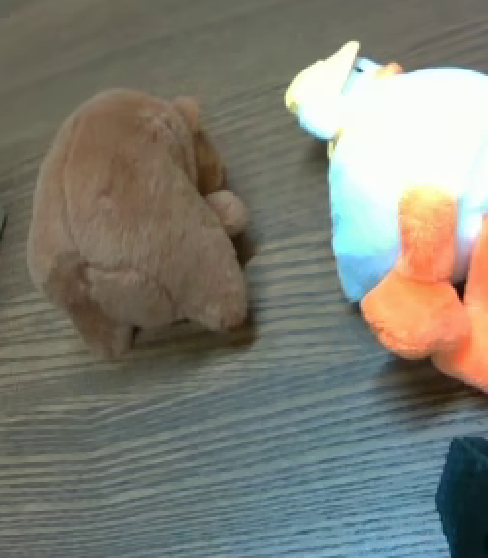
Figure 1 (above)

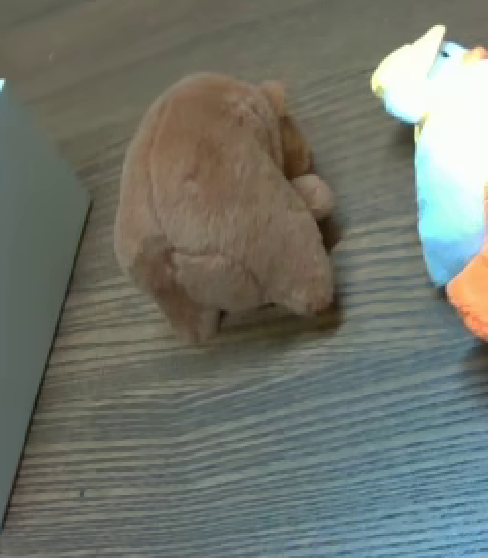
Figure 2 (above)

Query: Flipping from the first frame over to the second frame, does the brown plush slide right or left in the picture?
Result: right
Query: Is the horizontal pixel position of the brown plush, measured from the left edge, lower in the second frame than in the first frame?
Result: no
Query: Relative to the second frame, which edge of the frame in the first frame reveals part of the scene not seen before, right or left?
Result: right
